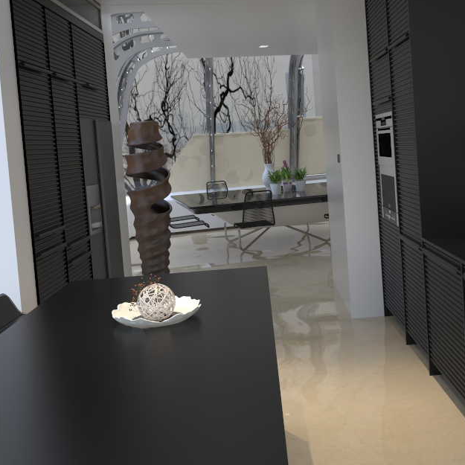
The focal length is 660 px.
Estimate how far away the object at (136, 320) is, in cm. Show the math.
Endpoints: (112, 315), (200, 305)
True size ≈ 33.8 cm
Size in the image = √((200 - 112)² + (315 - 305)²) = 89 px
Depth = focal length × true size / size in the image = 660 × 33.8 / 89 = 250.7 cm
